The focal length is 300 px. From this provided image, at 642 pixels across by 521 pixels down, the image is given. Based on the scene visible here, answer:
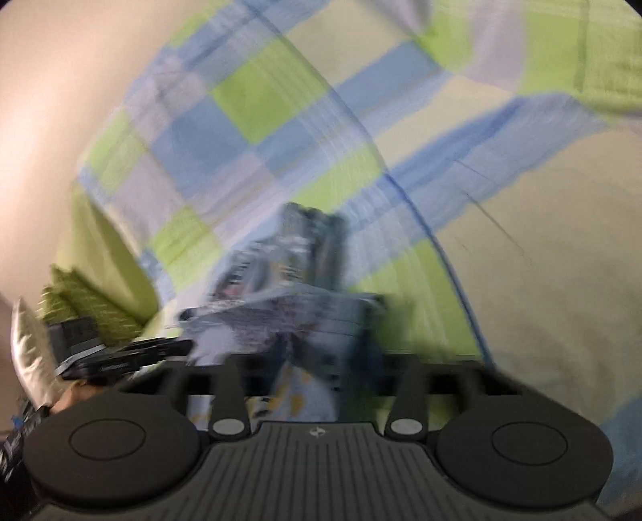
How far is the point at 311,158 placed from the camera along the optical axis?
495mm

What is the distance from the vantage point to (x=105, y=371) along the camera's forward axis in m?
0.253

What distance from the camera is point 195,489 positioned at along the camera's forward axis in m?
0.036

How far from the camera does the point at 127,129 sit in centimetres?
49.2

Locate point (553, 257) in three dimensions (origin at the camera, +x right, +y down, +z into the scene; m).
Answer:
(0.113, -0.006, 0.110)

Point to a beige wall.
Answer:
(60, 80)

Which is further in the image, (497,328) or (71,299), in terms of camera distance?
(71,299)

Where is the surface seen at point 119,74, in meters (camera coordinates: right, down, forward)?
(-0.533, -0.530, 0.534)

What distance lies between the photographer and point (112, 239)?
643mm

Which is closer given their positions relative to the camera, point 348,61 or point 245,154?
point 348,61

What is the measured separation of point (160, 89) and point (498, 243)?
0.638m

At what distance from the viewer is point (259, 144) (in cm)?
50.4

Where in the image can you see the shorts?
[293, 304]

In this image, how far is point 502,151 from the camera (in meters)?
0.172

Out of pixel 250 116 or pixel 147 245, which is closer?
pixel 250 116

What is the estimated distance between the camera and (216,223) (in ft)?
1.855

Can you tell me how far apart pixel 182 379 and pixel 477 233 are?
160 millimetres

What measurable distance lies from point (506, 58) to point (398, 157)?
0.592 ft

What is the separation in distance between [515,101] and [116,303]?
1.020m
